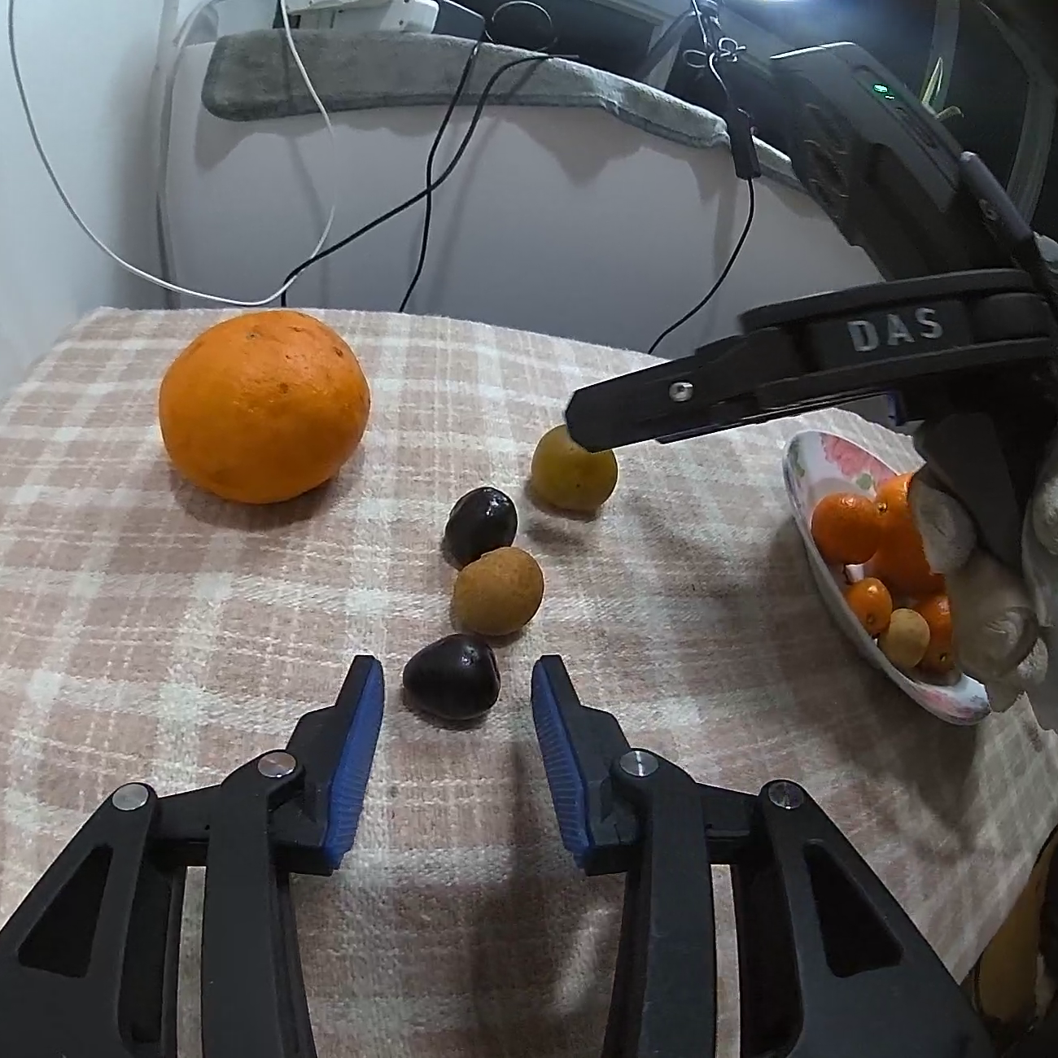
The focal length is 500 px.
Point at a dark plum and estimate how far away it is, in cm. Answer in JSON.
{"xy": [452, 677], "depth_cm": 11.9}
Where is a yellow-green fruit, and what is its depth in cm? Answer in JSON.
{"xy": [571, 470], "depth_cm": 17.4}
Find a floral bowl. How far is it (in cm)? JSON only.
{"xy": [805, 472], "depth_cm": 20.5}
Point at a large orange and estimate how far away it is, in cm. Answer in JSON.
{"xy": [263, 404], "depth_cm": 13.1}
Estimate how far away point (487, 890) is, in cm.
9.8
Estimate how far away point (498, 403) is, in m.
0.225
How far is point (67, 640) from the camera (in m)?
0.115
